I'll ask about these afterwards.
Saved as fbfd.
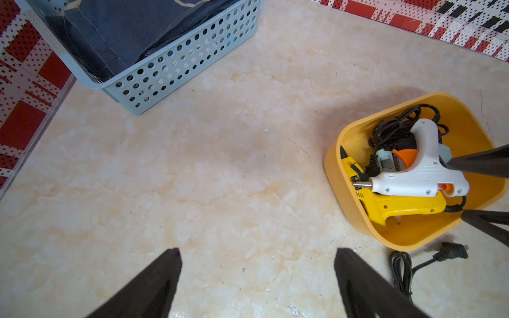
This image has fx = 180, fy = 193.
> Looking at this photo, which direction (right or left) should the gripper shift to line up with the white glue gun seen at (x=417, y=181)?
right
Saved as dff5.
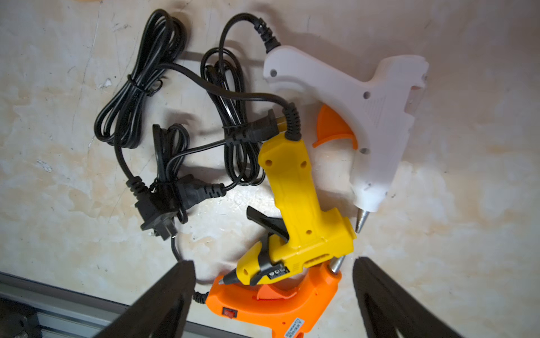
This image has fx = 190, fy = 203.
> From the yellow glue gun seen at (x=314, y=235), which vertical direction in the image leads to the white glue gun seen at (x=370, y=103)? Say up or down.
up
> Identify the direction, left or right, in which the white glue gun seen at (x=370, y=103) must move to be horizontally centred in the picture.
left
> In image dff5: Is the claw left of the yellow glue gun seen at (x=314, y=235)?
yes
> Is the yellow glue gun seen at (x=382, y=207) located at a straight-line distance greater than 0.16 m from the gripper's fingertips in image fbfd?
yes
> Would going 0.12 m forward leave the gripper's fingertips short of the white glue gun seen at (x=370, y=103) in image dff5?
no
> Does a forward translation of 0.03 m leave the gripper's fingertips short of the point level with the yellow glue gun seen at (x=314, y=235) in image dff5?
yes
